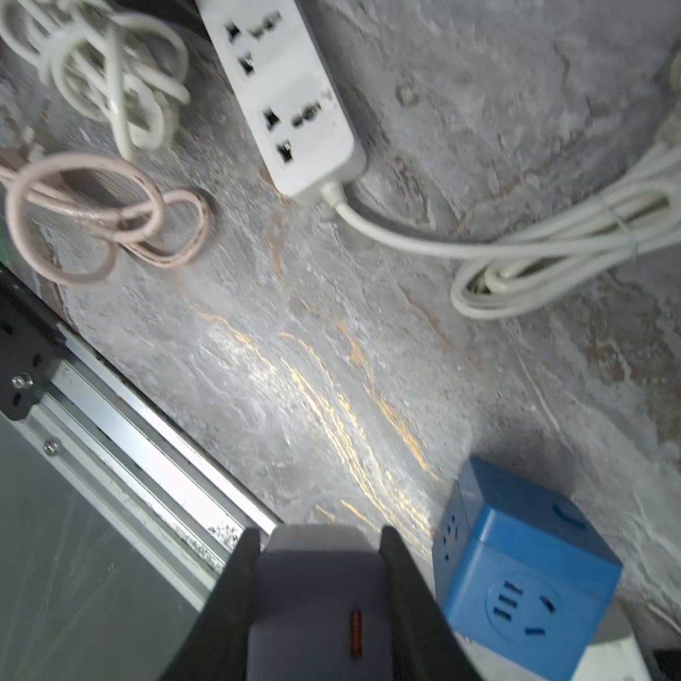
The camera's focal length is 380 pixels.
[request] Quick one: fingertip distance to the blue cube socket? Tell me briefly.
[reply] It's 12.2 cm.
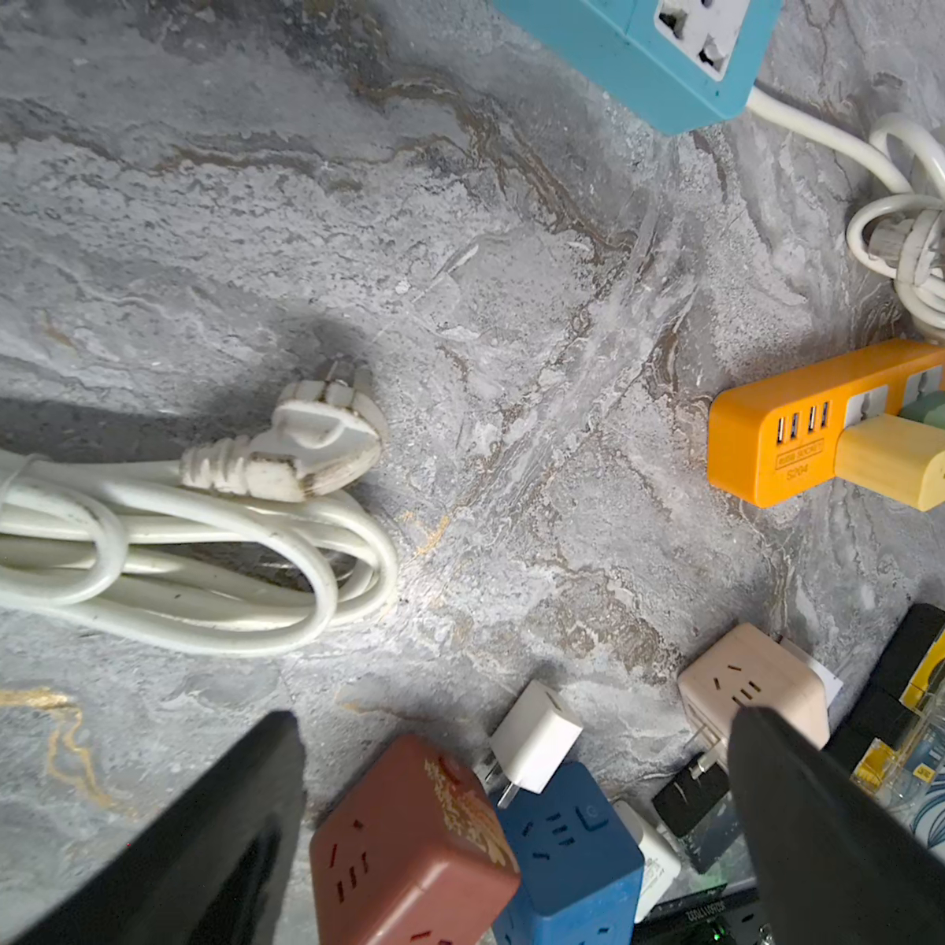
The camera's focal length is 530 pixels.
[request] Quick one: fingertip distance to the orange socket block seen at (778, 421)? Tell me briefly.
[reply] It's 19.6 cm.
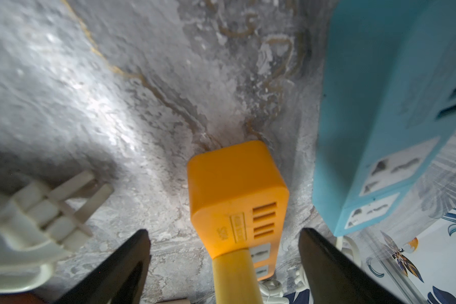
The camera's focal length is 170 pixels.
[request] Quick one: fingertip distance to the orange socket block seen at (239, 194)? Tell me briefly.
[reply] It's 3.7 cm.
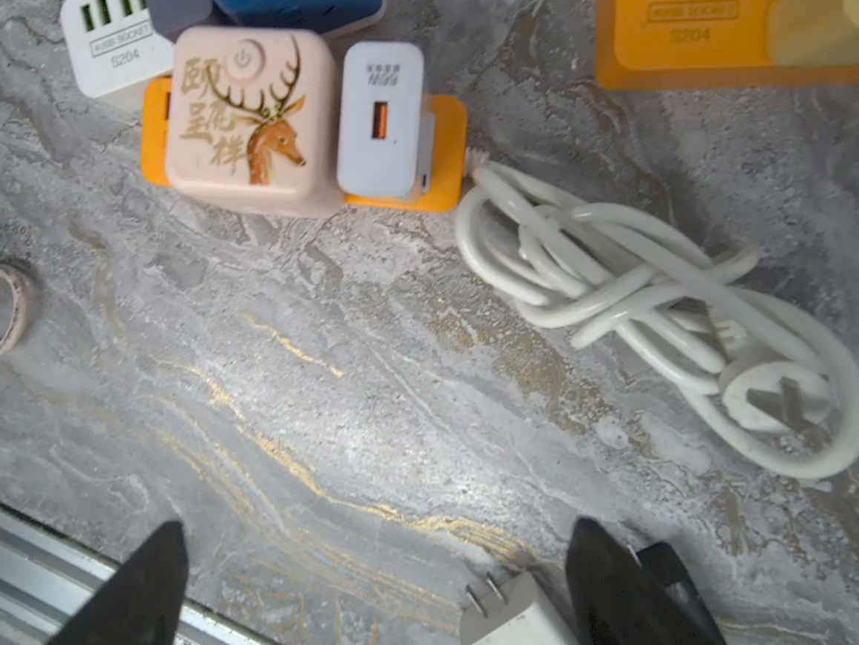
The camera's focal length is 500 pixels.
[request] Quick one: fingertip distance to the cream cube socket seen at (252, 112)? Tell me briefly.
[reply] It's 13.7 cm.
